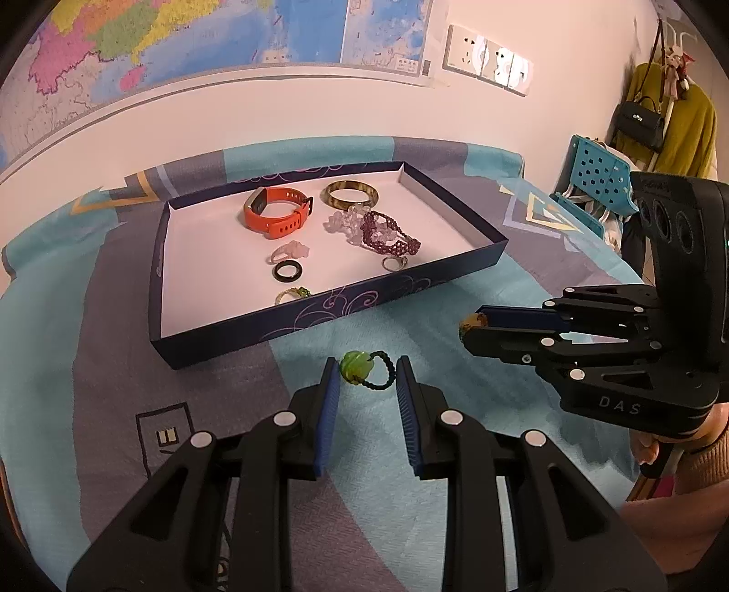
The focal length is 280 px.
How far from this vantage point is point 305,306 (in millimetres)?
165

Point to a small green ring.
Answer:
(294, 292)

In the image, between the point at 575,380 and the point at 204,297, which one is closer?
the point at 575,380

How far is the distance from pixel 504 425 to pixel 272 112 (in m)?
0.414

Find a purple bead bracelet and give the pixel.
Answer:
[390, 235]

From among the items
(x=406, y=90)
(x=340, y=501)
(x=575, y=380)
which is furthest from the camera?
(x=406, y=90)

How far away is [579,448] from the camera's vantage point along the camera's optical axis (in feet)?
0.436

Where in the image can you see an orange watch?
(276,213)

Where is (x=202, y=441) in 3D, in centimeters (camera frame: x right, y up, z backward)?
(-4.7, -4.3, -6.3)

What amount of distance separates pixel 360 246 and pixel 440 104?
0.344 m

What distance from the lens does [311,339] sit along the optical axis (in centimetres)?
17.8

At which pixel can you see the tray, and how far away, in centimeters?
(292, 321), 17.0 centimeters

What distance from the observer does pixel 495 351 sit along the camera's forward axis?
14.0 centimetres

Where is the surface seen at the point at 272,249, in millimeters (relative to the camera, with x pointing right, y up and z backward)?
(-81, 39, -232)

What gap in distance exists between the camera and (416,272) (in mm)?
197

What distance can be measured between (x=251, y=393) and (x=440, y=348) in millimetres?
126

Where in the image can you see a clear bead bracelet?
(343, 222)

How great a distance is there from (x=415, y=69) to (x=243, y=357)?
0.451 m

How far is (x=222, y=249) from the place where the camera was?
8.78 inches

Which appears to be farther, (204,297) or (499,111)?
(499,111)

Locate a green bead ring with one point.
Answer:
[365,368]

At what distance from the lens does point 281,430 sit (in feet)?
0.239

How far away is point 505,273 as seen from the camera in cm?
25.6
